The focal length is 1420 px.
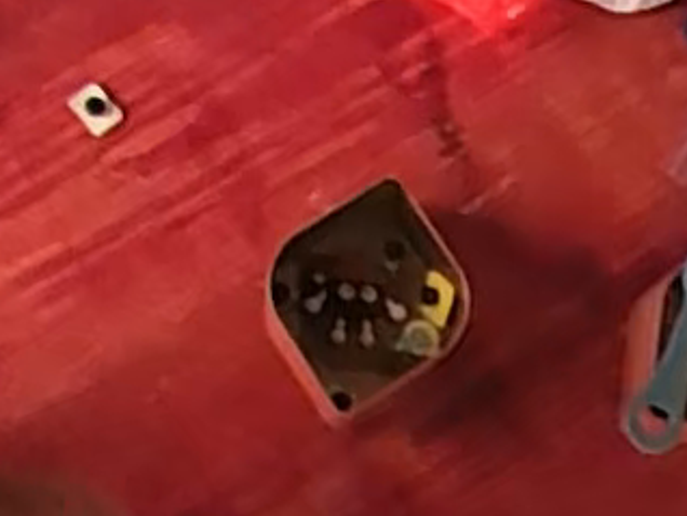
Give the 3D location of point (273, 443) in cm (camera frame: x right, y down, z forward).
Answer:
(-3.8, 10.2, 77.8)

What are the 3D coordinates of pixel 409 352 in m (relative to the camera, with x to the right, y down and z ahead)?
(0.037, 0.053, 0.791)

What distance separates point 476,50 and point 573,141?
7.8 centimetres

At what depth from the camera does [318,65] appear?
83.8 cm

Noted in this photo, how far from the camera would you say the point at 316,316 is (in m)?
0.79

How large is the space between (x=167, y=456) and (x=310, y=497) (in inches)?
3.18

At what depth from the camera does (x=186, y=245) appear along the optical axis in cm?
80.0

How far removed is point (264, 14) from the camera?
2.760 ft

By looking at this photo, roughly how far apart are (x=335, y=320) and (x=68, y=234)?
157mm

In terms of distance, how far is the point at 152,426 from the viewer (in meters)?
0.78

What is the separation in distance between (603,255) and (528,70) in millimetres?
119

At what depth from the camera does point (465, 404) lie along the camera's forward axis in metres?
0.79

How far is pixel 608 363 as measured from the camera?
0.80m

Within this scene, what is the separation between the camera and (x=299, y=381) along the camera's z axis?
30.93 inches

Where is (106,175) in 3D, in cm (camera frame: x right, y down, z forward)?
(-13.3, -4.6, 80.5)

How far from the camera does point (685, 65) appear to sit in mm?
849

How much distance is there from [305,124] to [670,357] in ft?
0.81
